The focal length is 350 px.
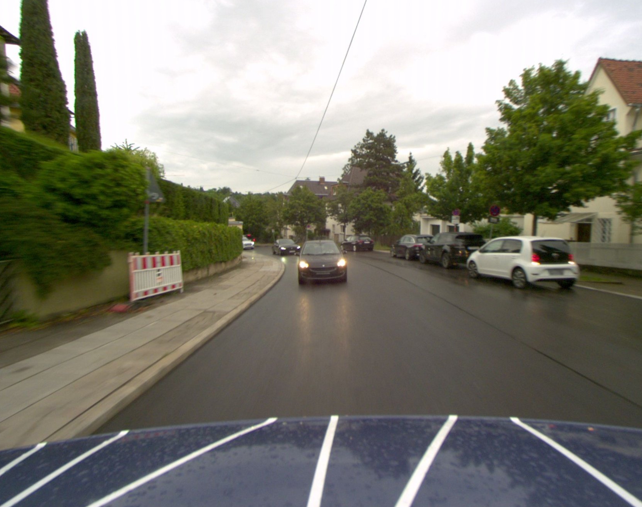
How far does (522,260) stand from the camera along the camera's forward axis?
9502mm

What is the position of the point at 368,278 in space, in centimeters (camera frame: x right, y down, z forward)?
(187, 93, 1353)

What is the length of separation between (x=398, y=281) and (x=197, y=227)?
7155 mm

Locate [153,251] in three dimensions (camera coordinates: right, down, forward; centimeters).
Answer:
(-399, -5, 859)

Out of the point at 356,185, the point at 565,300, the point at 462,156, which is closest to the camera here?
the point at 565,300

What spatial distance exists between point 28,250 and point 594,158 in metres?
15.6

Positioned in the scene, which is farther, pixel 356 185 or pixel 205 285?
pixel 356 185

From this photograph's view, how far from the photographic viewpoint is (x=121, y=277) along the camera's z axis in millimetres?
8124

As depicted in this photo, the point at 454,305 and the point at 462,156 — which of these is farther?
the point at 462,156

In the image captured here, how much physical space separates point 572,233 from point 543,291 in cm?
1117

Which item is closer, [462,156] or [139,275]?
[139,275]

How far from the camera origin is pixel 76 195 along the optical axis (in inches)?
250

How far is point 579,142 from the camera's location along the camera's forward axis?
10604mm

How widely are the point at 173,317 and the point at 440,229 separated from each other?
86.3ft

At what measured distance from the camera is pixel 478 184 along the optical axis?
619 inches

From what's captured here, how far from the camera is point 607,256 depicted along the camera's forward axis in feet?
46.5

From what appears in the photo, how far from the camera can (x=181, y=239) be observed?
10294 mm

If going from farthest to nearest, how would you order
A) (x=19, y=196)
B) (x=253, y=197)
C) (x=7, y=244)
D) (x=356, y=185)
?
(x=253, y=197) → (x=356, y=185) → (x=19, y=196) → (x=7, y=244)

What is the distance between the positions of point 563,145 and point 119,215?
43.4ft

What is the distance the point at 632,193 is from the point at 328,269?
1159cm

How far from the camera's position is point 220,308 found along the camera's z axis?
8.25m

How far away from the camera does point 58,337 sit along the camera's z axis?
573cm

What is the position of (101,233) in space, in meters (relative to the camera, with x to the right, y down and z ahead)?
(-4.17, -0.40, 6.87)
